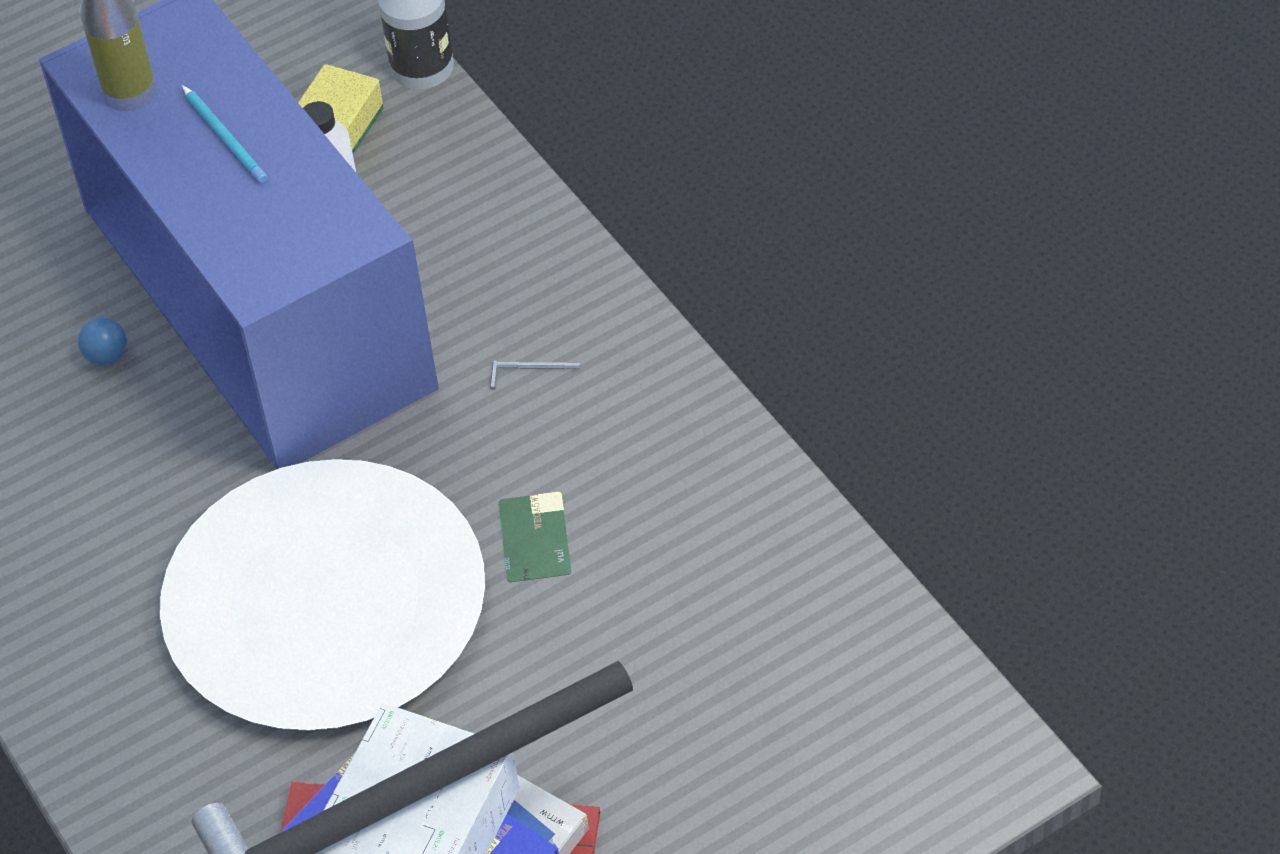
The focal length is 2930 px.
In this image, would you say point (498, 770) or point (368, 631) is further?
point (368, 631)

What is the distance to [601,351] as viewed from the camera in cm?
257.8

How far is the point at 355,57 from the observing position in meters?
2.816

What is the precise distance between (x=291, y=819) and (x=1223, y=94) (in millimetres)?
2060

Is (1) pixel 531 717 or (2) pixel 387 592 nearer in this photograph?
(1) pixel 531 717

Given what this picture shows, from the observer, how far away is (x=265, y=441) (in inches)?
99.54

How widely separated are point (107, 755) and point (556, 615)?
380 millimetres

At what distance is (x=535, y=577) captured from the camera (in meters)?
2.434

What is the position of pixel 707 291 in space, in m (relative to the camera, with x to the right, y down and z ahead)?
(0.086, -0.173, 3.740)

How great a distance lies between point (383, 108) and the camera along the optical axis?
109.17 inches

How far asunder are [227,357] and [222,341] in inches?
0.77

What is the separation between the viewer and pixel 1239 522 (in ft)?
11.409

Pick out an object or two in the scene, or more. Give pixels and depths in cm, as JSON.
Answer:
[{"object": "ball", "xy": [102, 341], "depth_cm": 256.7}, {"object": "hex key", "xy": [527, 365], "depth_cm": 256.8}]

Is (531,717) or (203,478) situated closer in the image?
(531,717)

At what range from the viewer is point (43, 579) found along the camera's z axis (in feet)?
8.073

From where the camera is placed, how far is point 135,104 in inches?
98.78

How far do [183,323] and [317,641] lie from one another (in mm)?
371

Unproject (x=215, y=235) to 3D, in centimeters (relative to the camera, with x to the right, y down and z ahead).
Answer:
(-35.1, -15.8, 242.1)
